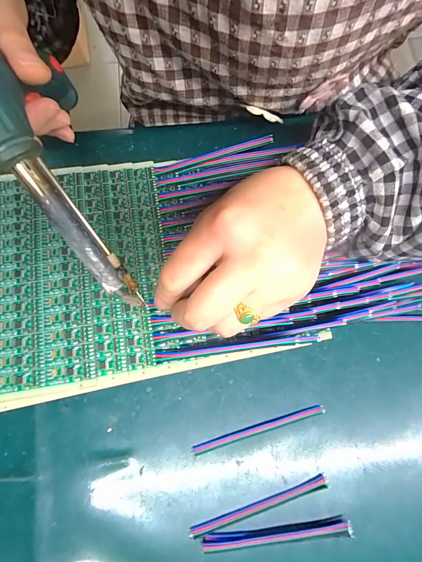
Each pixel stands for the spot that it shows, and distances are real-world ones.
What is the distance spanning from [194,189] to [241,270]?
125 mm

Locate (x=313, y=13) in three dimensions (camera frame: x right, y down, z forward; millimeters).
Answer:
(56, -145, 158)

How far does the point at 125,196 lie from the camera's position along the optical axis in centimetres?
23.0

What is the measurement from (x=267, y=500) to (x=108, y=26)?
34.6cm

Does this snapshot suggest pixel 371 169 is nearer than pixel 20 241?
Yes

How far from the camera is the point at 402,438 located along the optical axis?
8.23 inches

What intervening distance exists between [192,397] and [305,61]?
239mm

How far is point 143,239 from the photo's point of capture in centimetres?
22.4

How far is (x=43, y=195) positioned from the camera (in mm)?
155

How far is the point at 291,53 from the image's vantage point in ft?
0.591

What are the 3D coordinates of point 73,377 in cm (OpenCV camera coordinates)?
(-9.1, 6.4, 19.3)

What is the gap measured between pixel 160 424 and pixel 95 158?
0.741ft

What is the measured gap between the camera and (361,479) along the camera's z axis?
0.204m

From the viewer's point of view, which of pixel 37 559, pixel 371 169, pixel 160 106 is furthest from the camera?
pixel 160 106

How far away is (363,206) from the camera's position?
17.2cm

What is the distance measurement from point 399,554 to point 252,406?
5.12 inches

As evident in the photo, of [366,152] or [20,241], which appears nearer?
[366,152]

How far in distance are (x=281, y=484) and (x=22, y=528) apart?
0.176 meters

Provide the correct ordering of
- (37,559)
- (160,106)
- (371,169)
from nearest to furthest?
(371,169)
(37,559)
(160,106)

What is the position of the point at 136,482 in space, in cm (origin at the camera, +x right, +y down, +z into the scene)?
(-5.1, 13.9, 20.2)

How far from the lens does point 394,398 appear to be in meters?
0.217

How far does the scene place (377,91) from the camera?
162 mm

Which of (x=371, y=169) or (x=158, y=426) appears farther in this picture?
(x=158, y=426)
